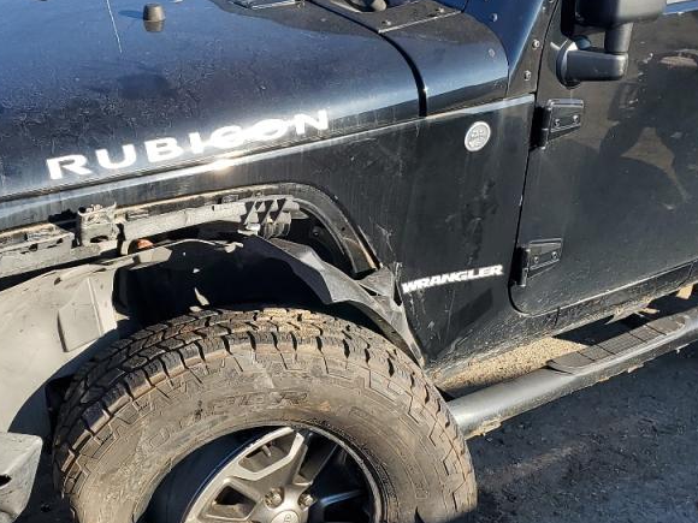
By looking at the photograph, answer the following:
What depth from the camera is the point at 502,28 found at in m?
2.83

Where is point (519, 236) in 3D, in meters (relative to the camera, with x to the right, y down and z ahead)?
(0.43, -0.07, 3.07)

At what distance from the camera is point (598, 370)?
3455mm

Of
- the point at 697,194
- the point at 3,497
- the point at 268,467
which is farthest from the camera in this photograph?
the point at 697,194

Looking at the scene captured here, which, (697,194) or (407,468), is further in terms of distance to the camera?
(697,194)

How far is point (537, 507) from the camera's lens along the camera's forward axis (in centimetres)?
366

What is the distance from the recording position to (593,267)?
10.9 ft

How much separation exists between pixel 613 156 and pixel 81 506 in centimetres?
162

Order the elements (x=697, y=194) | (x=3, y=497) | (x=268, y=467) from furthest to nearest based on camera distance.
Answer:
(x=697, y=194)
(x=268, y=467)
(x=3, y=497)

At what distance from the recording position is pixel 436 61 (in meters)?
2.74

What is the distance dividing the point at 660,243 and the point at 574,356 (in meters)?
0.41

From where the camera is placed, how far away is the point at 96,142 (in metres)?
2.36

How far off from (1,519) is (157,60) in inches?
40.6

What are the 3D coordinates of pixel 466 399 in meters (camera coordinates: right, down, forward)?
(0.31, 0.36, 3.16)

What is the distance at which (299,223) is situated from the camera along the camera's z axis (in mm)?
2709

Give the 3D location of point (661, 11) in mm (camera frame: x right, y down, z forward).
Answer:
(732, -588, 2823)

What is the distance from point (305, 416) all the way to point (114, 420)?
429mm

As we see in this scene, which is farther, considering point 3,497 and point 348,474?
point 348,474

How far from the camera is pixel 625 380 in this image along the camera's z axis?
4485 millimetres

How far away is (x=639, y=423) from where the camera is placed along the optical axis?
4196 mm

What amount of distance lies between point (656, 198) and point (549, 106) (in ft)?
1.98

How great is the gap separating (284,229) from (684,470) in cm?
191
